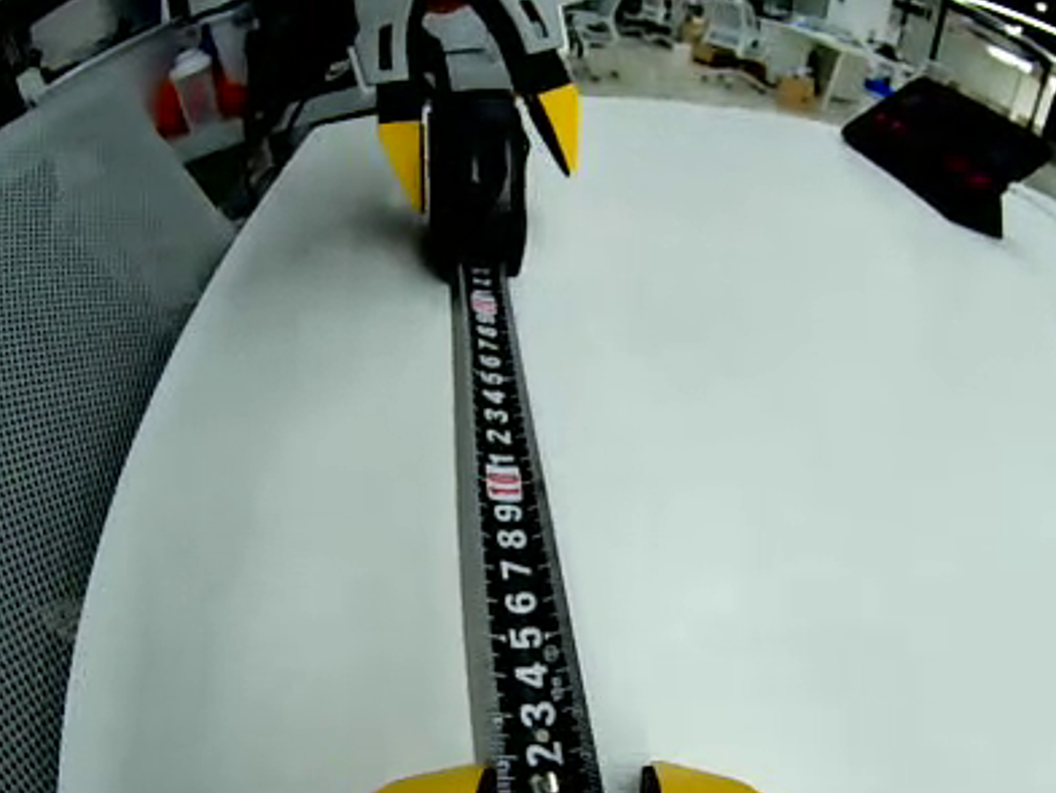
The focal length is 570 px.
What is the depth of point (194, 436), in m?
0.182
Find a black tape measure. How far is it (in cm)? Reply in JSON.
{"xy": [528, 689], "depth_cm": 13.4}
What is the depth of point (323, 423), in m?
0.186
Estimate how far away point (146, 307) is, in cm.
24.9
